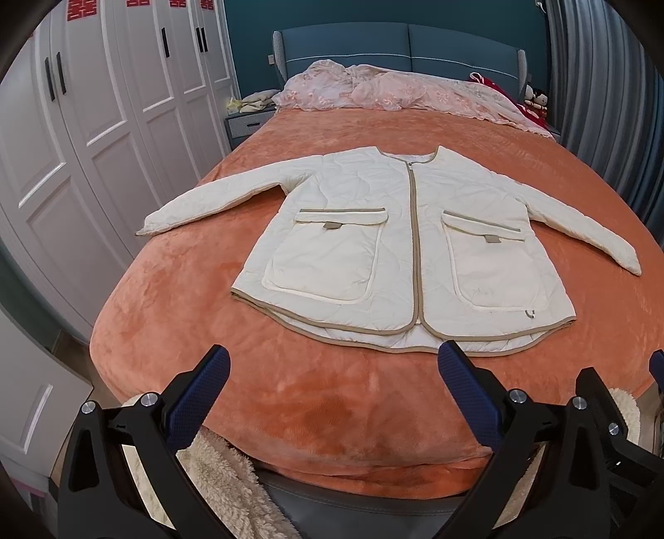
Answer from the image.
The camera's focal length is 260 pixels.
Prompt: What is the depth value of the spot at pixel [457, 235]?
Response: 377 mm

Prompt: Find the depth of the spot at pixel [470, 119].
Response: 1085 mm

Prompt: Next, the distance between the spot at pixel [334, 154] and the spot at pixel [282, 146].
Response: 264 mm

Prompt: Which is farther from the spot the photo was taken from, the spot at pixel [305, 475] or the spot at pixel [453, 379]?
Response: The spot at pixel [305, 475]

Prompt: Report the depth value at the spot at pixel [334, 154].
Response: 650 mm

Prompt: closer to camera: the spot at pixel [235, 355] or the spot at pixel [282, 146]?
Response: The spot at pixel [235, 355]

